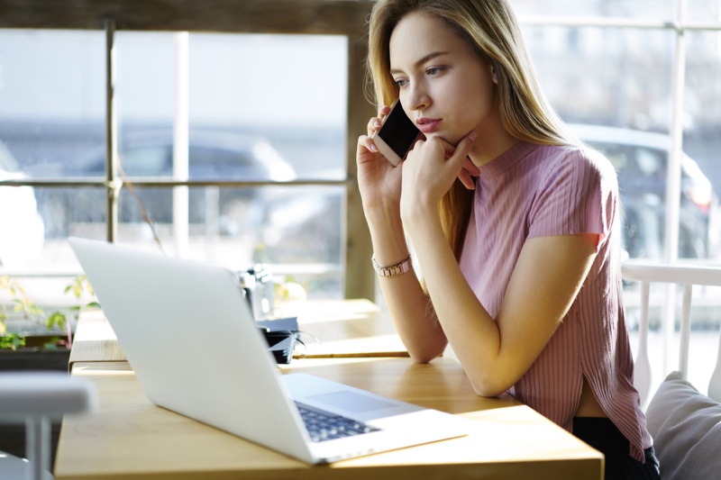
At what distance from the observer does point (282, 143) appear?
2.70 meters

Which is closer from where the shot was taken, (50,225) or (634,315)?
(50,225)

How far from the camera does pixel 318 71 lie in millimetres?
2652

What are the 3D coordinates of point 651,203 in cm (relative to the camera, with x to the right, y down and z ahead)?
(111, -14, 312)

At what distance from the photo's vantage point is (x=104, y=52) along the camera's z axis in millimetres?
2484

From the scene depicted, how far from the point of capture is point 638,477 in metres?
1.30

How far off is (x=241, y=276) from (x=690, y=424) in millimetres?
995

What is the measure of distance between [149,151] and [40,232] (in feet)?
1.34

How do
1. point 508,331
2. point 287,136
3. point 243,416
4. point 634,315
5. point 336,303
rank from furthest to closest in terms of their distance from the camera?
point 634,315 → point 287,136 → point 336,303 → point 508,331 → point 243,416

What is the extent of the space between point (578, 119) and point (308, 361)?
2045mm

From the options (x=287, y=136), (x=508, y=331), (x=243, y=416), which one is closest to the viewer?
(x=243, y=416)

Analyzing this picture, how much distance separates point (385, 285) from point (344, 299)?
104 centimetres

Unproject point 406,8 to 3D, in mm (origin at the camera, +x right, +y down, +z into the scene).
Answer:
(87, -437, 1545)

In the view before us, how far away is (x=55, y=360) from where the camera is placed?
238cm

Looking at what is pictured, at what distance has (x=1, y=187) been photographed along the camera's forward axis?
7.97ft

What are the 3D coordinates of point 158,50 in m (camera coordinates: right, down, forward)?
(-0.63, -0.59, 2.56)

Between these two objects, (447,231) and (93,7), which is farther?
(93,7)

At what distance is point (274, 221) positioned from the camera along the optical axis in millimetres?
2727

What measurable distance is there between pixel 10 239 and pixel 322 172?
3.20ft

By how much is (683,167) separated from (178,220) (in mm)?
1898

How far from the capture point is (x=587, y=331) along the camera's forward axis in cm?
134

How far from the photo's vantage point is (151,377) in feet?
3.65
